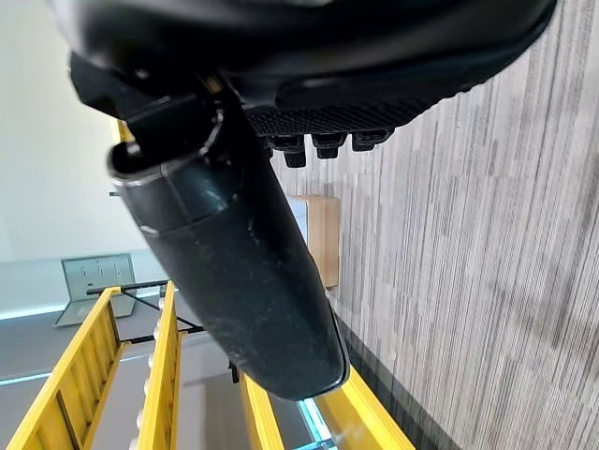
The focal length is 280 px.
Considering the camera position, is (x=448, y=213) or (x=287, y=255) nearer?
(x=287, y=255)

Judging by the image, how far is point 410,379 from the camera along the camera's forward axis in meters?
1.042

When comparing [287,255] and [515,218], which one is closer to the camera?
[287,255]

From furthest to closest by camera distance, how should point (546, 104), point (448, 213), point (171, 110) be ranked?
point (448, 213) > point (546, 104) > point (171, 110)

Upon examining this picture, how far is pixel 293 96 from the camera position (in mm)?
57

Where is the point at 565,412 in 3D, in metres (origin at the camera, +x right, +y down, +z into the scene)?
(0.561, 0.378, 0.576)

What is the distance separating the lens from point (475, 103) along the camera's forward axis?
0.713m

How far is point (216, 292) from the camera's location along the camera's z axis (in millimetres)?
68

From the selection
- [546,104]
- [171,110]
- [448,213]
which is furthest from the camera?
[448,213]

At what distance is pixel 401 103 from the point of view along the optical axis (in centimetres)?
6.2

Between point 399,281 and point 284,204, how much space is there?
3.540ft

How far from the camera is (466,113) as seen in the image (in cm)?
74.1

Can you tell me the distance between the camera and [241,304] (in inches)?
2.77

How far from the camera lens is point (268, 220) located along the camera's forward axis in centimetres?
6.5

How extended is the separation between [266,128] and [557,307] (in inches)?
30.34

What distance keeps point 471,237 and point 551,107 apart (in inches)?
13.10

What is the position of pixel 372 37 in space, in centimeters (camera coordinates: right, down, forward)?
(1.2, -3.2, 4.7)

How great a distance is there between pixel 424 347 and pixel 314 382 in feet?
3.378

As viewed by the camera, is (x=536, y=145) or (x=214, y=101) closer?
(x=214, y=101)

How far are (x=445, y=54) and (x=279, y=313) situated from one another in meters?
0.065

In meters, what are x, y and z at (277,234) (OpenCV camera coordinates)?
(-0.005, 0.001, 0.067)

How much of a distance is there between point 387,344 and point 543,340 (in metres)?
0.619

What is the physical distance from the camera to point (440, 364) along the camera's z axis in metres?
0.903
